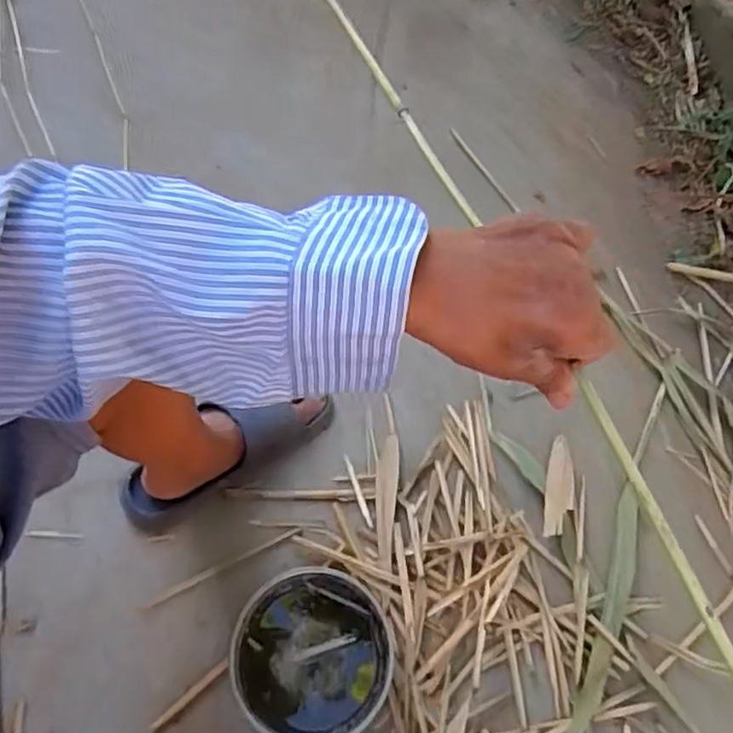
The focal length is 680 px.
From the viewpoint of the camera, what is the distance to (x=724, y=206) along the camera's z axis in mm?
1020

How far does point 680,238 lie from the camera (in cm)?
101.1

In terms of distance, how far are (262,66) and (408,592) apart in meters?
0.909

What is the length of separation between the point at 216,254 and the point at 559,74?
101.0cm

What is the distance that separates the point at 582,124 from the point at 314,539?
78.9 cm

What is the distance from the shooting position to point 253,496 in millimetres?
828

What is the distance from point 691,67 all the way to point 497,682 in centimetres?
101.3

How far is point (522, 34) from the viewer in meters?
1.185

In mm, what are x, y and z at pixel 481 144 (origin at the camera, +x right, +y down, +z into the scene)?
(189, -366, 1097)

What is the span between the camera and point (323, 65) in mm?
1159

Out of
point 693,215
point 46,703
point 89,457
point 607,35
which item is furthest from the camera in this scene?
point 607,35

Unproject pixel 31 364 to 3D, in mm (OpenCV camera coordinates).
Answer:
(-165, -1, 331)

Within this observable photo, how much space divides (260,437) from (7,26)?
2.943 ft

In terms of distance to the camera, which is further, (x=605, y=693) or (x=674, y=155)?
(x=674, y=155)

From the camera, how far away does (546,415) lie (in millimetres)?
889

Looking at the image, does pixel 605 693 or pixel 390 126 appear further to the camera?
pixel 390 126

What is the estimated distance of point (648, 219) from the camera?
1.031 metres

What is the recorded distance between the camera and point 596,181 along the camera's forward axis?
3.510 ft

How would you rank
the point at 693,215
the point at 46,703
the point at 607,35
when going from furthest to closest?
the point at 607,35
the point at 693,215
the point at 46,703

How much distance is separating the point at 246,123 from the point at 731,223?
833 mm

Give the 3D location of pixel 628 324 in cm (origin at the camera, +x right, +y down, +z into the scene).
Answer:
(36.5, -6.0, 94.9)

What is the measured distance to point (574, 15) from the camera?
1203 millimetres

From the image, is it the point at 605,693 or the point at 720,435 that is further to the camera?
the point at 720,435
